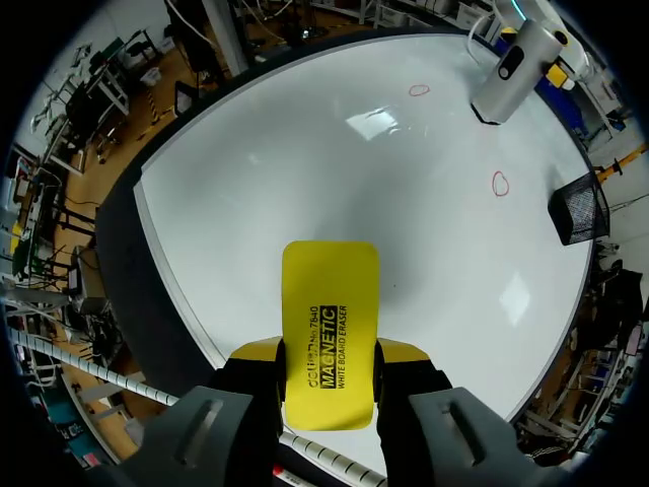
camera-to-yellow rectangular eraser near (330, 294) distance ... 0.094 metres
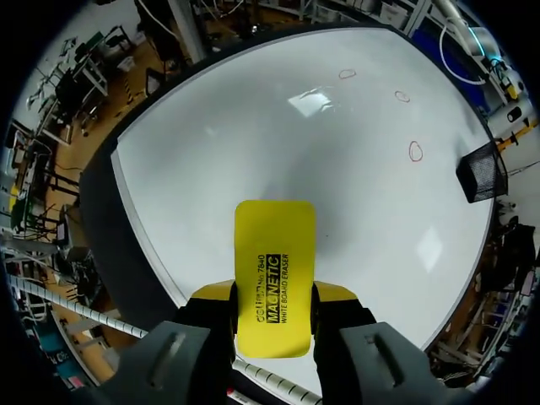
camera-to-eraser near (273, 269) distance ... 0.091 metres
